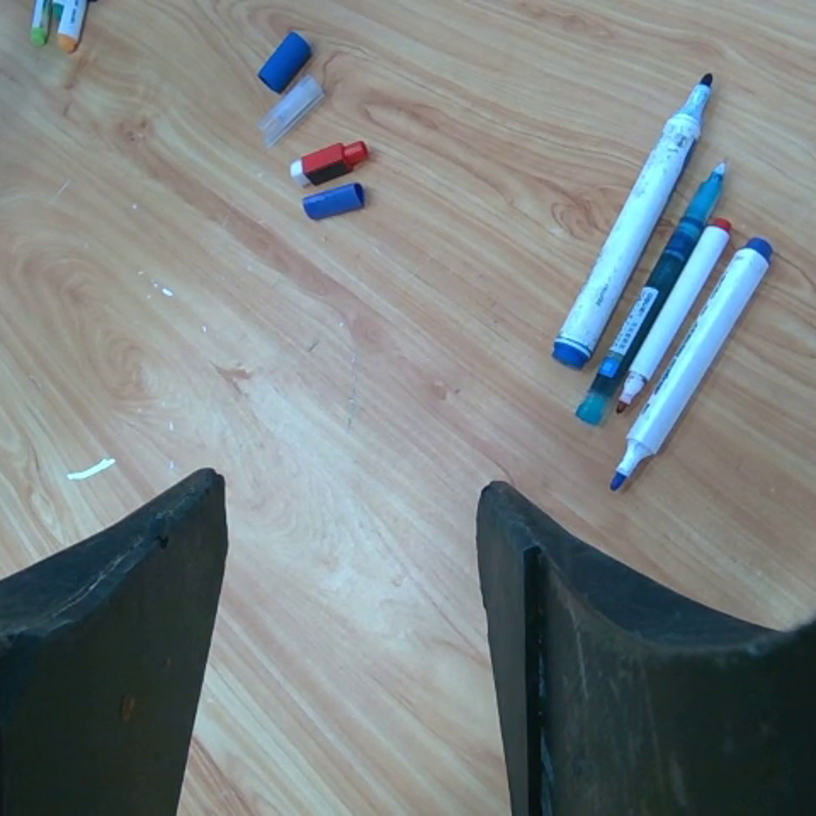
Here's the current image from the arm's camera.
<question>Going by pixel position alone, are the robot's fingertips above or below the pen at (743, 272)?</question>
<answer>below</answer>
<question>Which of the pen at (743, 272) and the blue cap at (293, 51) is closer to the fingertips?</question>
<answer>the pen</answer>
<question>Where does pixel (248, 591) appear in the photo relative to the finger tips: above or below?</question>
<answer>below</answer>
